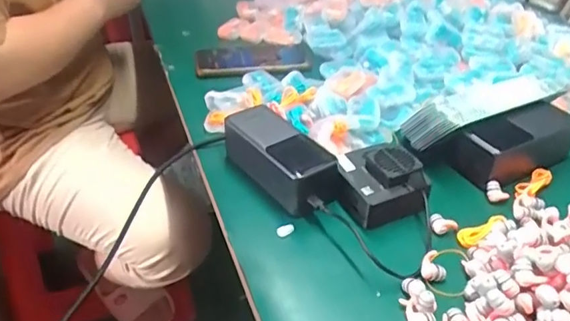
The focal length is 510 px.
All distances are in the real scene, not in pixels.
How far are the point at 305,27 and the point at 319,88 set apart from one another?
7.89 inches

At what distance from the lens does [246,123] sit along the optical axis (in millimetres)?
531

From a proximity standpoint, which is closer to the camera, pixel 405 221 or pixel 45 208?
pixel 405 221

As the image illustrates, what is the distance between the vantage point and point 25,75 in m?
0.672

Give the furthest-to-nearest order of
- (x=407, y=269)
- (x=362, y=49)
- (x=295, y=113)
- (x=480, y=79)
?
(x=362, y=49) > (x=480, y=79) > (x=295, y=113) > (x=407, y=269)

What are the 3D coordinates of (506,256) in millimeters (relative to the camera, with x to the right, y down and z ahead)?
(165, 72, 382)

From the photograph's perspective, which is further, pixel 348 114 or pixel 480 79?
pixel 480 79

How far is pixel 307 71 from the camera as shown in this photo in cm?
71.3

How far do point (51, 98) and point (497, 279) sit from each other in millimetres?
680

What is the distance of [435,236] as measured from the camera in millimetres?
460

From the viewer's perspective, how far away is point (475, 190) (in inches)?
19.96

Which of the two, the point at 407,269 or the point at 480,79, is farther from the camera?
the point at 480,79

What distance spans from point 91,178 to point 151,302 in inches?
15.97

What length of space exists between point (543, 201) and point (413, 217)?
0.125 m

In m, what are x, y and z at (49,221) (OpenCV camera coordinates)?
(-0.366, 0.095, 0.792)

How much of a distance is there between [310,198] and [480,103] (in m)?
0.226

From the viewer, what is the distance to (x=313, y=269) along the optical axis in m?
0.434

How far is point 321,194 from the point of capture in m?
0.470

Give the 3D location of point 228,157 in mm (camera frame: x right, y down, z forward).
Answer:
(-61, -3, 549)

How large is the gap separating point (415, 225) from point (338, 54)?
0.340 meters

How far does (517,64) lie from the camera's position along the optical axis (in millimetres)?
669

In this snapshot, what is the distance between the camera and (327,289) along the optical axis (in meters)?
0.419

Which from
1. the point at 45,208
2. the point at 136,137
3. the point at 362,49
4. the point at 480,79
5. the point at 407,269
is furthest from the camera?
the point at 136,137
